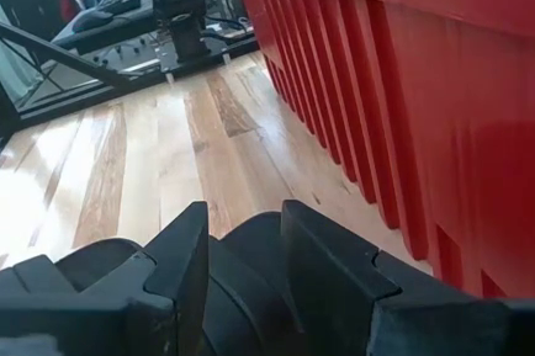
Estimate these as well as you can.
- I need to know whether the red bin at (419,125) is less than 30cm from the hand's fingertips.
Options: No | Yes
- Yes
